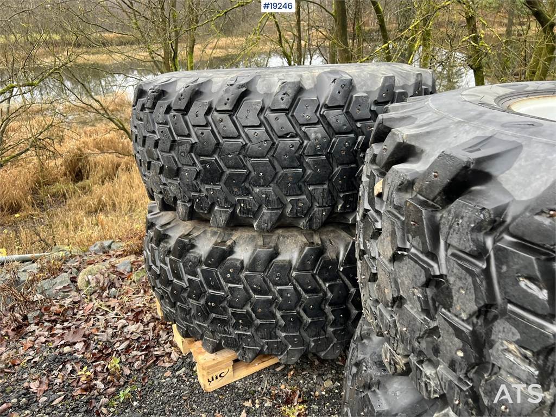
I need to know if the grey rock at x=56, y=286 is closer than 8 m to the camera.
Yes.
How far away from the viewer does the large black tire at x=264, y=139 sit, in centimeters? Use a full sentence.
The large black tire at x=264, y=139 has a depth from the camera of 208.4 cm.
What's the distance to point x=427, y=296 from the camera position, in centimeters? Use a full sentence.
Measured from the camera, point x=427, y=296 is 150.6 cm away.
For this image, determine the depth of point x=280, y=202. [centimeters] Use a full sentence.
Point x=280, y=202 lies at roughly 217.4 cm from the camera.
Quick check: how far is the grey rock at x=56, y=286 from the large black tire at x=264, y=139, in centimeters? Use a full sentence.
The grey rock at x=56, y=286 and the large black tire at x=264, y=139 sit about 225.2 cm from each other.
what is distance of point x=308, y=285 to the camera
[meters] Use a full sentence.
Point x=308, y=285 sits 2.250 m from the camera.
